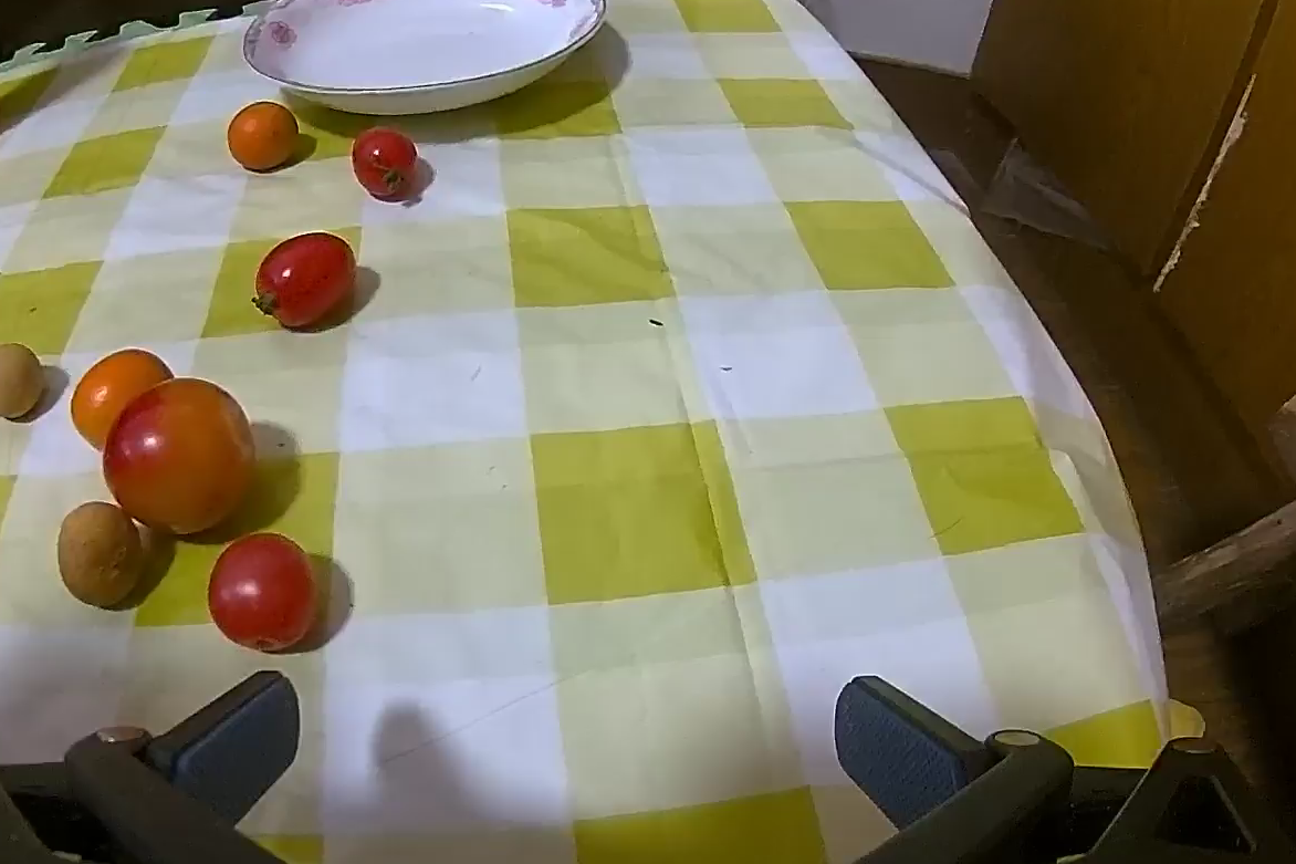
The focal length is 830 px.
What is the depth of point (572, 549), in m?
0.221
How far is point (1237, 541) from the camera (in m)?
0.347
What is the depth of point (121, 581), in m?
0.197
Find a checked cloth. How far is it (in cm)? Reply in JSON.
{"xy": [782, 387], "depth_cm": 25.5}
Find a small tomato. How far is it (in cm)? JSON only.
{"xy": [262, 592], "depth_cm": 18.7}
